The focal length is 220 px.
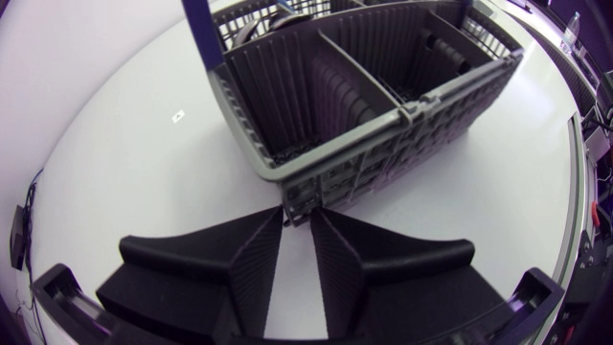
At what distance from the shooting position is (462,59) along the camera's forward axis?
0.13m

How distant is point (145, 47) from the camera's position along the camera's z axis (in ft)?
1.33

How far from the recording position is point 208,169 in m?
0.20

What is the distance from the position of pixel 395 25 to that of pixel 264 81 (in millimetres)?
120

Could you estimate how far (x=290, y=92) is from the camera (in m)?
0.15

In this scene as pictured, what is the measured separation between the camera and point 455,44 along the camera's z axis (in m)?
0.13

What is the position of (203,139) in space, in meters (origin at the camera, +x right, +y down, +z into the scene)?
(-0.104, -0.019, 0.224)

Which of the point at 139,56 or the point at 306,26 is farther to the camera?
the point at 139,56

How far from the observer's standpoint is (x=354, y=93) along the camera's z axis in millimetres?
117

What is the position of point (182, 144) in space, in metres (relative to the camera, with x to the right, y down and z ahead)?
(-0.133, -0.014, 0.225)

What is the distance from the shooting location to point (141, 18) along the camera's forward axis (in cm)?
35.9

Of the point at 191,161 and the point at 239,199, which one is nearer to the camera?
the point at 239,199

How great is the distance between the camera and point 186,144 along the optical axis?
22.4 cm

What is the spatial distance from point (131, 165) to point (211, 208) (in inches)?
5.82

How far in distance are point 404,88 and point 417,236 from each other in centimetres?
15.3

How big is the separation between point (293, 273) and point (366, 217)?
0.240ft

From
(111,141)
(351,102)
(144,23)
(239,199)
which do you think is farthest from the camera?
(144,23)
